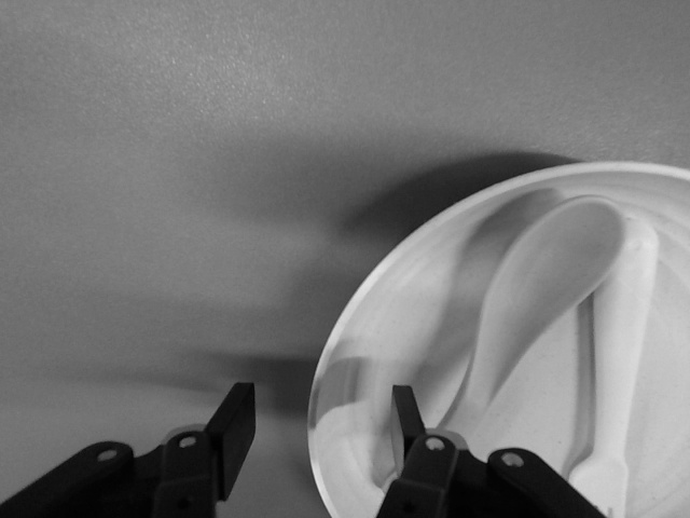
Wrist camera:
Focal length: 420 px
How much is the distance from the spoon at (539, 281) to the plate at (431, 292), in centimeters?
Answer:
roughly 4.0 cm
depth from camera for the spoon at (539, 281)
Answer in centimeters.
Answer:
roughly 15.1 cm
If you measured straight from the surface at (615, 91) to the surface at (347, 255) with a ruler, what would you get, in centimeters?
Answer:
roughly 11.3 cm
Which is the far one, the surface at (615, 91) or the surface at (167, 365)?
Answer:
the surface at (167, 365)
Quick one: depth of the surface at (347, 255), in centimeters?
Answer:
roughly 16.1 cm
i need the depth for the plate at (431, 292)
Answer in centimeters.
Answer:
roughly 16.6 cm
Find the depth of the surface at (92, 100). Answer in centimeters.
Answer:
roughly 14.1 cm
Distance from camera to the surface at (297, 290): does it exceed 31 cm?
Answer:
no
